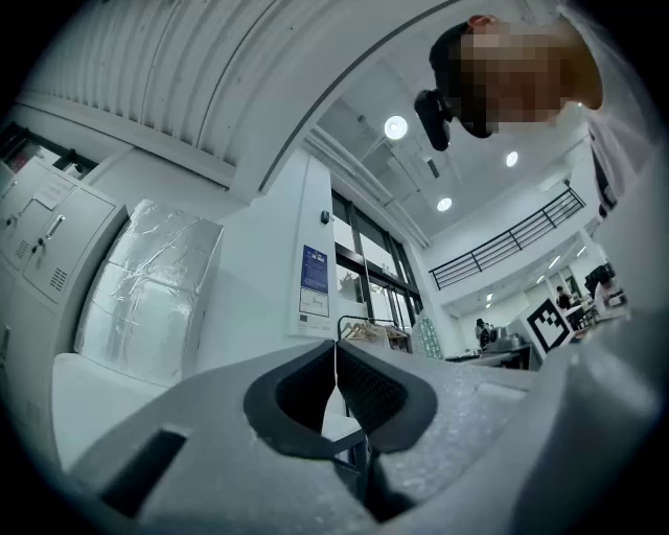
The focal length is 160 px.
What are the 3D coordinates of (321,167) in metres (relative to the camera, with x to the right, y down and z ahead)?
(-0.269, -1.944, 2.862)

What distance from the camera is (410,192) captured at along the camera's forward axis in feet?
14.831

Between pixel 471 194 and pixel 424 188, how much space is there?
2.018m

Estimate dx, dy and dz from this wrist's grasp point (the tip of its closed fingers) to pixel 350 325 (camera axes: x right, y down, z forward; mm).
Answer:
(142, 525, 1333)

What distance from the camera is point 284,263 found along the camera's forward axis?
4.371 ft

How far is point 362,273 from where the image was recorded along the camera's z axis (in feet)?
9.097

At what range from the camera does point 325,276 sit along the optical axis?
157.0 centimetres

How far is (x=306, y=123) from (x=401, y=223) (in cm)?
471.2

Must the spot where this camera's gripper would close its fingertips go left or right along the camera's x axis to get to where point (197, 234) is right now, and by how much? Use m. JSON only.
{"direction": "left", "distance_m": 0.586}

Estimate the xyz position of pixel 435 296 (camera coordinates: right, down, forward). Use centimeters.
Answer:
(339.0, 106.4, 477.0)

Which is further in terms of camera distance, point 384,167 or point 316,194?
point 384,167

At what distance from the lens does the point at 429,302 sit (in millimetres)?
4282

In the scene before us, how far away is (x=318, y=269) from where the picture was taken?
1543 millimetres

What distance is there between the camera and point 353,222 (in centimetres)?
350.2

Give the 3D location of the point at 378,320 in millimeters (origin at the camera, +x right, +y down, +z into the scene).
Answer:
(533, 674, 1821)

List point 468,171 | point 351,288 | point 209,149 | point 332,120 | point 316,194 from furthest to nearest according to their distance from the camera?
1. point 468,171
2. point 332,120
3. point 351,288
4. point 316,194
5. point 209,149

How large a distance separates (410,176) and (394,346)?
455.7cm

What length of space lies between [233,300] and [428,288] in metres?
5.101

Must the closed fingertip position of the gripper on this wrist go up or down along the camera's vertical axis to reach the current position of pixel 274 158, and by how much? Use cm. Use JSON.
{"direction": "up", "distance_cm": 83.8}

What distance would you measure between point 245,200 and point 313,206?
0.934 meters

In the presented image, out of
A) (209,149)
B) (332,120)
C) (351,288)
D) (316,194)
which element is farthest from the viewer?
(332,120)

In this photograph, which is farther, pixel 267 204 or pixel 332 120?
pixel 332 120

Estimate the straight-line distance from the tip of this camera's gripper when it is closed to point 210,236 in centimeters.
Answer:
73.5

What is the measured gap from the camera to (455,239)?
4.963 metres

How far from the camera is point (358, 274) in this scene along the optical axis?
110.41 inches

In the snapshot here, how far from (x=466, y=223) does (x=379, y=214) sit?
367.4cm

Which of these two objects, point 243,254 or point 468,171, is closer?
point 243,254
